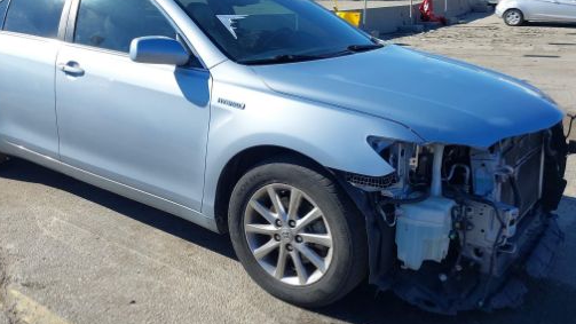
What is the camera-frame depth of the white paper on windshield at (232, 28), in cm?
405.5
